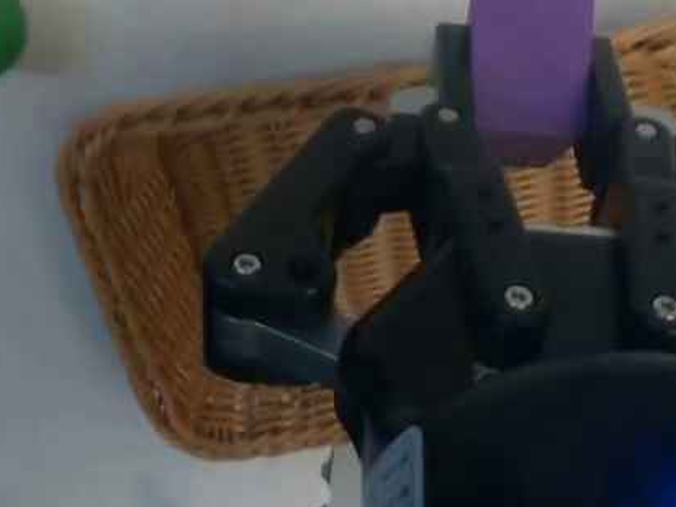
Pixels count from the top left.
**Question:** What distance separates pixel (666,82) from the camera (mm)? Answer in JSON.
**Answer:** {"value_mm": 424}

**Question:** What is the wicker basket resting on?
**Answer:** The wicker basket is on a white surface.

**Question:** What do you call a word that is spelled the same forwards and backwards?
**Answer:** A palindrome

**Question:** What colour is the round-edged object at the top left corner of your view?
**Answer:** It is green.

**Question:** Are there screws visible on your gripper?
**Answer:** Yes, several silver screws are visible on my gripper.

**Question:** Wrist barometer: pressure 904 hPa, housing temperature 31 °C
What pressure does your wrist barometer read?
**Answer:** 904 hPa

